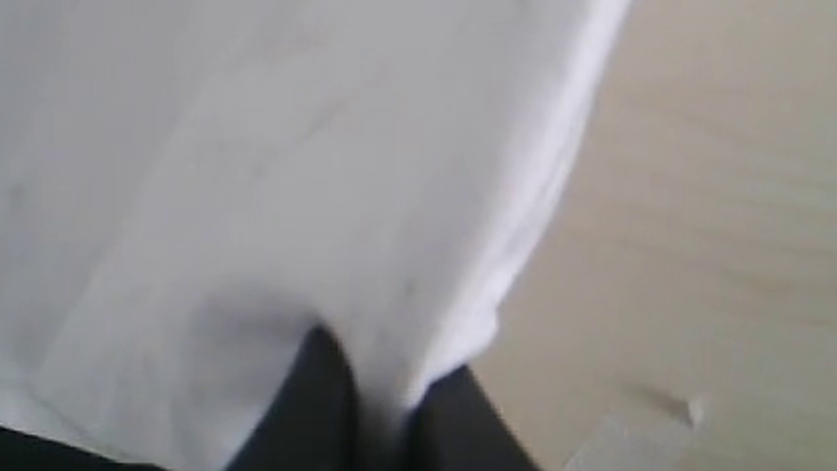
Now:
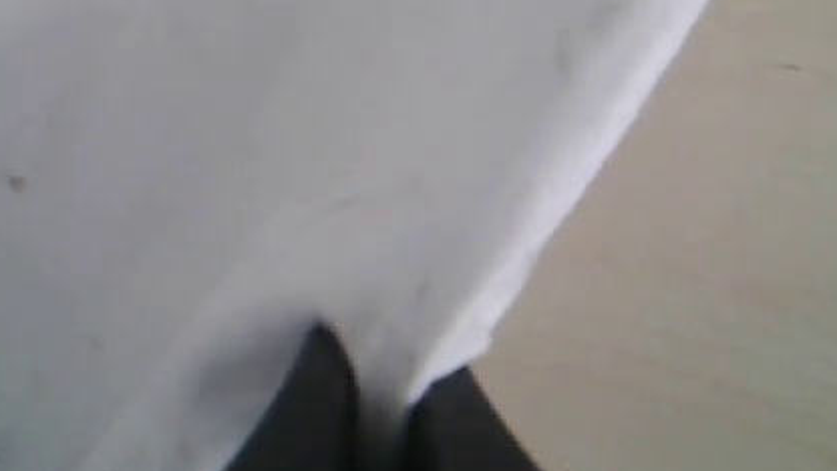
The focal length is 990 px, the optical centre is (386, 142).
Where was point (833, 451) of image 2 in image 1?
[740, 272]
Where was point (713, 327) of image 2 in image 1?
[604, 142]
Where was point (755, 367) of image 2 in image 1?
[652, 184]
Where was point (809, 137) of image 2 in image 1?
out of view
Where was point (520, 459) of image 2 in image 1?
on the gripper
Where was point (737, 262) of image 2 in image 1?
[631, 65]
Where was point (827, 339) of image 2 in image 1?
[733, 146]
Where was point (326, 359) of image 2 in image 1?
on the gripper
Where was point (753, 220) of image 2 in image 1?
[649, 14]
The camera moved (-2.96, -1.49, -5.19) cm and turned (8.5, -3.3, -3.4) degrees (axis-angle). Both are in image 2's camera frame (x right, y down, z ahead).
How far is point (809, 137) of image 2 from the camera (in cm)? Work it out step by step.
In image 1: out of view, so can't triangulate
Depth ~ 30.8 cm
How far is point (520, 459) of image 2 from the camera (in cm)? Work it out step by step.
In image 1: it moves with the camera, so can't triangulate
Depth ~ 8.6 cm
